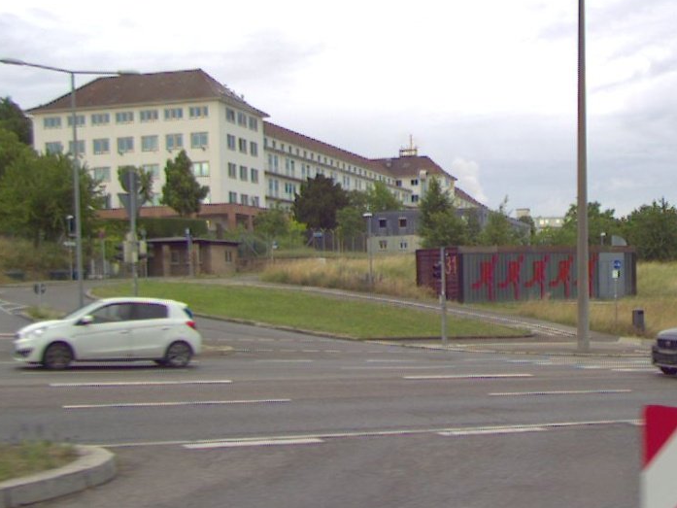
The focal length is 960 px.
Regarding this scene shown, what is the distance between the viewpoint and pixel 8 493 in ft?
22.8

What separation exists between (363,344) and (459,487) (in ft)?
68.6

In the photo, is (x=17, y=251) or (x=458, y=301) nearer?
(x=458, y=301)

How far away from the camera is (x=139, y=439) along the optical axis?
9662mm

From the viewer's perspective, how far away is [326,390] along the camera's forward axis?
14.0m

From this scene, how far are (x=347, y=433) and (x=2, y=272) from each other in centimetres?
5705

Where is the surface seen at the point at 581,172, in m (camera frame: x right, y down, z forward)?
(8.07, -2.59, 31.32)

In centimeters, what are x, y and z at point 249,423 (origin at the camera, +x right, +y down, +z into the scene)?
(-99, 185, 1089)

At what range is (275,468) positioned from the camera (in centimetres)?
820

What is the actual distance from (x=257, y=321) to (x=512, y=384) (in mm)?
21418

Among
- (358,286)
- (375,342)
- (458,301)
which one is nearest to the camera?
(375,342)

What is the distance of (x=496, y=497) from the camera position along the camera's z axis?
7.08 m

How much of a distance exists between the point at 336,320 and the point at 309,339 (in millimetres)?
6026

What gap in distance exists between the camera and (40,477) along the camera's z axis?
23.9 feet

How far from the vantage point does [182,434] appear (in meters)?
10.2

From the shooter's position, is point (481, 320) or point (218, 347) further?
point (481, 320)

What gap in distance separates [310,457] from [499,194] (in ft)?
197

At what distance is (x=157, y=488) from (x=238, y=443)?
2390 mm

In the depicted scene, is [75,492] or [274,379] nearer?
[75,492]

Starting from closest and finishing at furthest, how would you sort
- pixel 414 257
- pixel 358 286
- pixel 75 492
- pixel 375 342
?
pixel 75 492 → pixel 375 342 → pixel 358 286 → pixel 414 257

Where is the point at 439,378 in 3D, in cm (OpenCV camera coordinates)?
(177, 209, 1645)

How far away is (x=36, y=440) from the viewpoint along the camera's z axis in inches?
334

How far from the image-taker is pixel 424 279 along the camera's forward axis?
162ft
